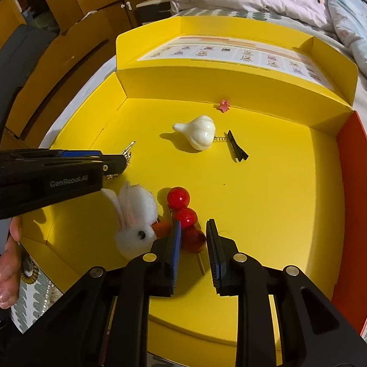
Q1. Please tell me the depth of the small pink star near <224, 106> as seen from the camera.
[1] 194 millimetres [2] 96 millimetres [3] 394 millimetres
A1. 1

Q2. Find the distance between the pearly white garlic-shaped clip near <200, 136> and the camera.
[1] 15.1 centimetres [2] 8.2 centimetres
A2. 1

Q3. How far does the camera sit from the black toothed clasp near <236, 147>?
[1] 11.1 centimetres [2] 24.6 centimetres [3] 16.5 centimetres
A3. 3

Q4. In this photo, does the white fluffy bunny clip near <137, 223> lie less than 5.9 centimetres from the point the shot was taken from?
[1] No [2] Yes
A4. 1

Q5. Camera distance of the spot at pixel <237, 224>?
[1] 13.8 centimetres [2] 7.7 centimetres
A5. 1

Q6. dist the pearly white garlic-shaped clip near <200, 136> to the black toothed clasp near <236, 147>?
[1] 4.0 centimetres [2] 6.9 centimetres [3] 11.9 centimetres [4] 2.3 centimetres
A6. 1

